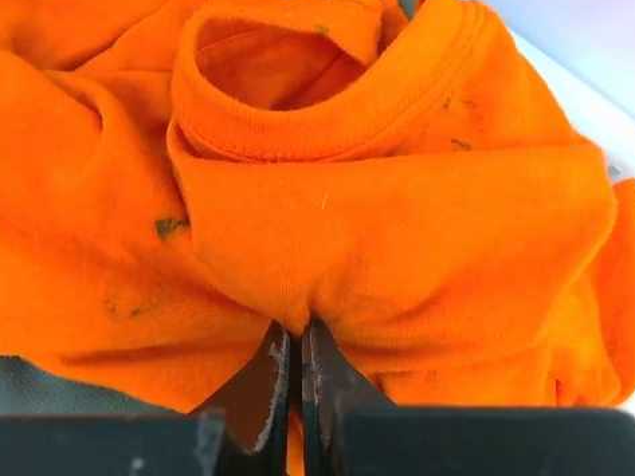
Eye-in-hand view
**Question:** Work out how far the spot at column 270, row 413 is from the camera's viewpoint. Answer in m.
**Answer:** Around 0.080 meters.

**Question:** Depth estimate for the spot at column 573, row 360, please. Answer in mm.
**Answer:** Around 184 millimeters.

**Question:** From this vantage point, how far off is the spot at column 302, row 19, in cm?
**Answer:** Around 12.9 centimeters.

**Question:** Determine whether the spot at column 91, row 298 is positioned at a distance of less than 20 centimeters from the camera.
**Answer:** Yes.

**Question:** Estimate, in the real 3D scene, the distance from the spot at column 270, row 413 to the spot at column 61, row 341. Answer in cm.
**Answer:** Around 7.2 centimeters.

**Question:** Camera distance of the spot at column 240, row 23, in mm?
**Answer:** Around 129 millimeters.

